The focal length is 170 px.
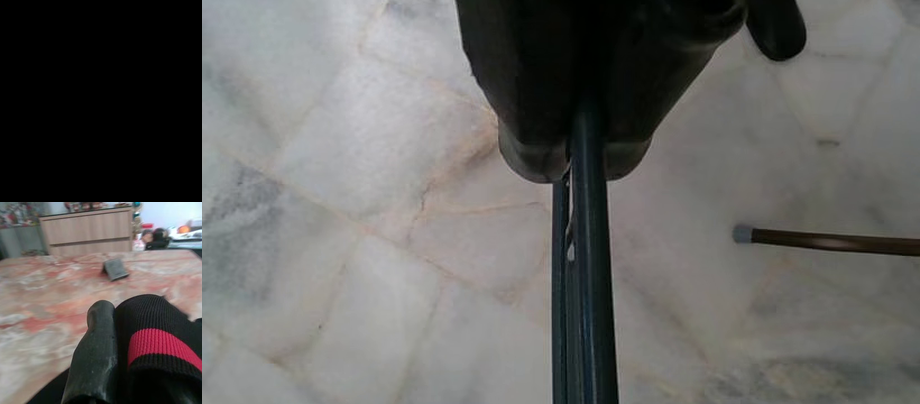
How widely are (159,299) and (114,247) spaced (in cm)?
106.4

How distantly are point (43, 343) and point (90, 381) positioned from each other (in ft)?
0.77

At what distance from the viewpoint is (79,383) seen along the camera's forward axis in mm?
62

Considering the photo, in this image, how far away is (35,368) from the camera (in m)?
0.23

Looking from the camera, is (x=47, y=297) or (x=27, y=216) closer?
(x=47, y=297)

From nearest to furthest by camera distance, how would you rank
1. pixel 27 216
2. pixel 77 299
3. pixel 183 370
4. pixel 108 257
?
pixel 183 370 → pixel 77 299 → pixel 108 257 → pixel 27 216

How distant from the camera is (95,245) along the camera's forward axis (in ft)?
3.57

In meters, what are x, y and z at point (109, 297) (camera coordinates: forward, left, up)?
(0.389, -0.021, 0.014)

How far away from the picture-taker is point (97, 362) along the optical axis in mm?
63

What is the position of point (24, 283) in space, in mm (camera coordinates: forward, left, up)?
(528, 234, 61)

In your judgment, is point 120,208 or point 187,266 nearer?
point 187,266

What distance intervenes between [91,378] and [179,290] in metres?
0.37

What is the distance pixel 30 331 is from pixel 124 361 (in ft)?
0.92

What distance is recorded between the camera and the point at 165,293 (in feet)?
1.23

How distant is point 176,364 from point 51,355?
0.22 m

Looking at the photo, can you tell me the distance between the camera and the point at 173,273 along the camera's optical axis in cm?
47.3

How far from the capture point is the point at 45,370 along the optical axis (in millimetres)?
230

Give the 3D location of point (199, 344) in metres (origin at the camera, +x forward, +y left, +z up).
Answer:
(0.071, -0.043, -0.018)

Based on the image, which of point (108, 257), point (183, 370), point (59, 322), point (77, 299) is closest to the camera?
point (183, 370)

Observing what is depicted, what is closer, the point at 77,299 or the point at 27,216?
the point at 77,299

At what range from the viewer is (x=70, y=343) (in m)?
0.27

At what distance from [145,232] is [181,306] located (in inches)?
48.28

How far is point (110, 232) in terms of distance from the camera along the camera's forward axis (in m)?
1.03
